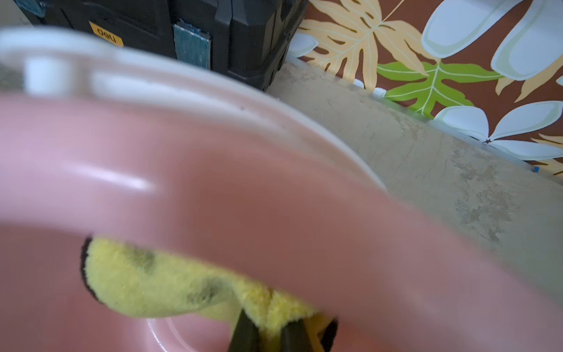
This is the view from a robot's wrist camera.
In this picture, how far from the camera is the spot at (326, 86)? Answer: 46.0 cm.
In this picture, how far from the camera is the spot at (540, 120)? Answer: 44.6 cm.
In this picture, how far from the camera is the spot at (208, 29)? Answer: 23.9 cm.
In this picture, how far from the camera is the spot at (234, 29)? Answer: 22.7 cm.
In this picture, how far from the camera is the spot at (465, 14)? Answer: 36.1 cm.
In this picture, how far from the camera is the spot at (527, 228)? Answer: 42.3 cm.
